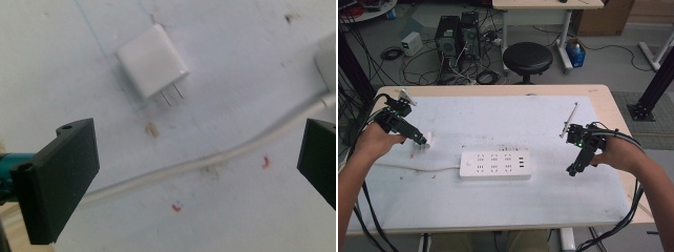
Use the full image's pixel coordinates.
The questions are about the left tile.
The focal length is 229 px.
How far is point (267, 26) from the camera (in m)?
0.21
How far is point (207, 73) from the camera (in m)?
0.22
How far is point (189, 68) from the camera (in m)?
0.22
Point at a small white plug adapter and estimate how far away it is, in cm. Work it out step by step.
Position in the image: (151, 62)
Edges: (134, 39), (167, 85)
Size in the image = √((167 − 134)² + (85 − 39)²) = 57 px
True size ≈ 4.8 cm
Distance = focal length × true size / size in the image = 229 × 4.8 / 57 = 19.3 cm
